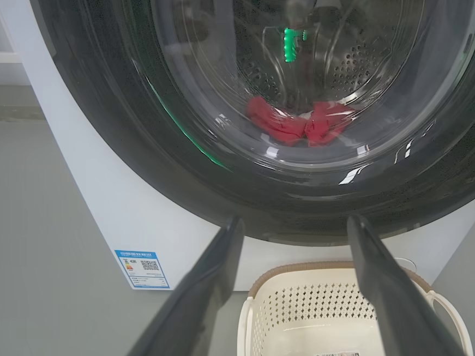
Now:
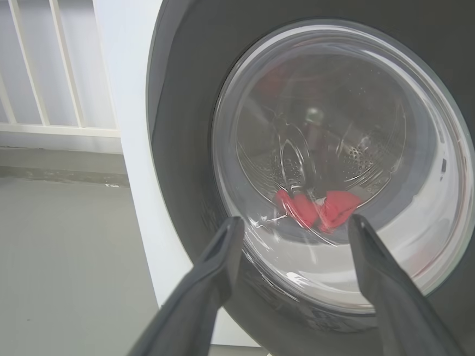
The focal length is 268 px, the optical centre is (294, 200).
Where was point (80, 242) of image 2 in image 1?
[29, 186]
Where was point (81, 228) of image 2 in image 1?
[30, 171]
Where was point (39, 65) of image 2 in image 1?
out of view
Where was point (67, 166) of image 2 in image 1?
[8, 102]
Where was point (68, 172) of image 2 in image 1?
[10, 108]
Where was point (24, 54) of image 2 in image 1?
out of view
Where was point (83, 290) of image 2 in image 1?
[35, 240]
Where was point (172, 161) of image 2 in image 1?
[75, 41]
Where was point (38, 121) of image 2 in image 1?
out of view
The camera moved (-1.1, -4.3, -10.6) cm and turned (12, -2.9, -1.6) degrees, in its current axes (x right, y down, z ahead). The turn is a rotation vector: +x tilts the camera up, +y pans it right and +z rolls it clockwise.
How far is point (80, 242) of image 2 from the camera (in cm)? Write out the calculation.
Match in image 1: (29, 186)
Lens distortion: too large to triangulate
Depth by eye ≈ 90.3 cm
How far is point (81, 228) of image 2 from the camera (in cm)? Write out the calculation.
Match in image 1: (30, 171)
Lens distortion: too large to triangulate
Depth by eye ≈ 97.5 cm
